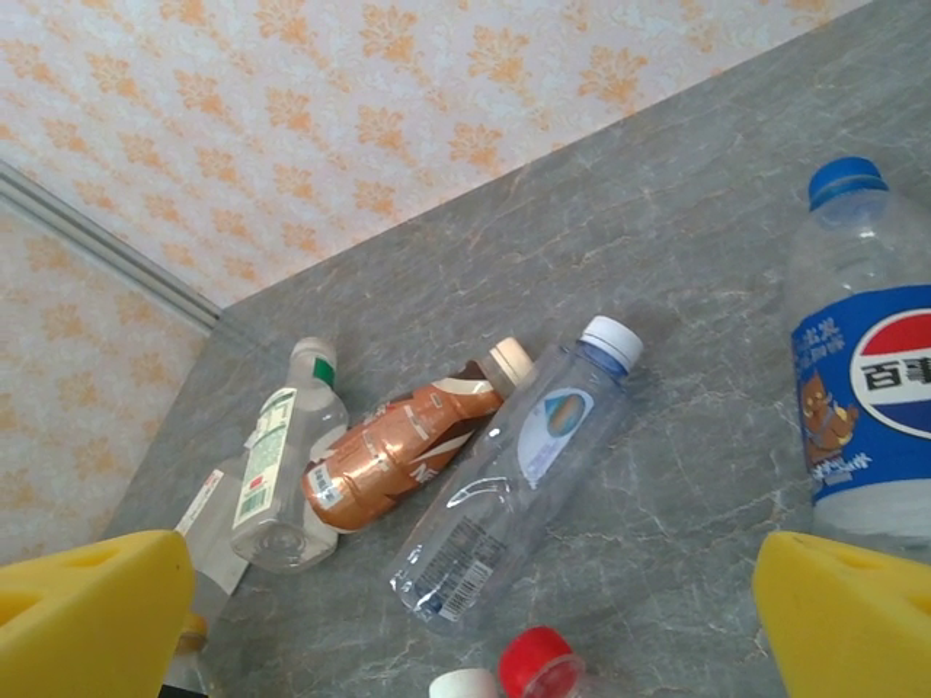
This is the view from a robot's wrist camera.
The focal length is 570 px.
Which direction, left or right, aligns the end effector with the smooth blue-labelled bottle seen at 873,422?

right

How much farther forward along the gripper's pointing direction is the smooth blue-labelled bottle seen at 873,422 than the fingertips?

about 3.5 inches

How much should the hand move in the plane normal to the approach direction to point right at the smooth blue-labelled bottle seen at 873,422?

right 5.3 inches; down 1.3 inches

